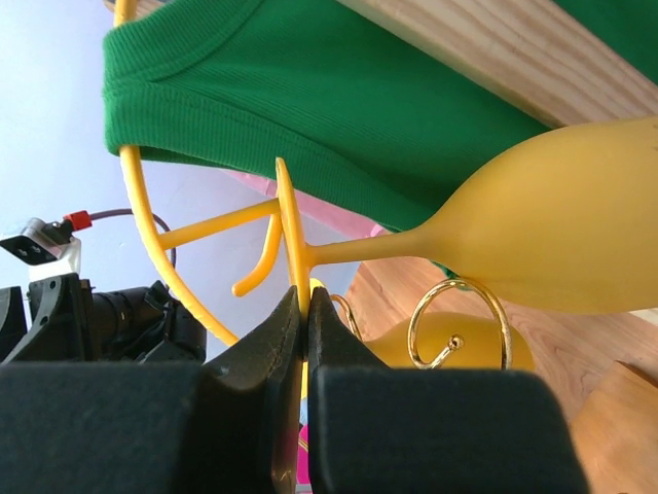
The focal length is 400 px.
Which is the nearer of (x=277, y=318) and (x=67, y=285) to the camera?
(x=277, y=318)

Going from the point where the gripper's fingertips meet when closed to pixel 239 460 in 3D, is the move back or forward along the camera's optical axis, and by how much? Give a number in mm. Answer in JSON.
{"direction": "back", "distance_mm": 97}

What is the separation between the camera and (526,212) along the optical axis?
0.140 m

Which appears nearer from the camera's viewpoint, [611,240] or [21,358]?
[611,240]

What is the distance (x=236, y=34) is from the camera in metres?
0.165

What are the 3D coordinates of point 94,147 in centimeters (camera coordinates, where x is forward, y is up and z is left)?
(70.5, 17.2, 41.3)

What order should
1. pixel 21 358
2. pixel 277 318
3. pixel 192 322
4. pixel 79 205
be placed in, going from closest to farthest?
pixel 277 318
pixel 21 358
pixel 192 322
pixel 79 205

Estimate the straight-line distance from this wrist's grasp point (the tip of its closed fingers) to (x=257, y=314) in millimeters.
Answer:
834

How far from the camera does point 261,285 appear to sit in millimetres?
928

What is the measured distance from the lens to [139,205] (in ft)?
0.495

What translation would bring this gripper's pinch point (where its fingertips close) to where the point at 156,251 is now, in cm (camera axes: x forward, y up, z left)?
(0.2, 1.7, 5.8)

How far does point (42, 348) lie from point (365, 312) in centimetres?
58.8

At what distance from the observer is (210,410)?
40 mm

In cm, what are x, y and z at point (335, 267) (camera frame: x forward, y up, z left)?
(96.1, -5.4, -2.3)

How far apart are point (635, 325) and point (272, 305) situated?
2.343 ft

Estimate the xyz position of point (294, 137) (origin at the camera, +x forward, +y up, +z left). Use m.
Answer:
(0.173, 0.046, 0.014)

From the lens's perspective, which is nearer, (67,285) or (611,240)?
(611,240)

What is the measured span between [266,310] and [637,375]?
73.2 cm

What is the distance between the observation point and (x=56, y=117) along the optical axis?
670 mm

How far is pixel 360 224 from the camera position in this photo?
55.9 cm

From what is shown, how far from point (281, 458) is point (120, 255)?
83.1 cm

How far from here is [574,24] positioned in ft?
0.677

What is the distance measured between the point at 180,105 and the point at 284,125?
4.2 cm

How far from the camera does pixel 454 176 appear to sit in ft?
0.722

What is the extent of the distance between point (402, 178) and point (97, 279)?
2.575ft

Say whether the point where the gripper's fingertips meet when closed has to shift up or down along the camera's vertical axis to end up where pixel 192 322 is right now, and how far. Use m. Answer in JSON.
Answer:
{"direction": "down", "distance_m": 0.079}

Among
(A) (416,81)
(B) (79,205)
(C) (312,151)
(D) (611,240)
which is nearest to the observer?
(D) (611,240)
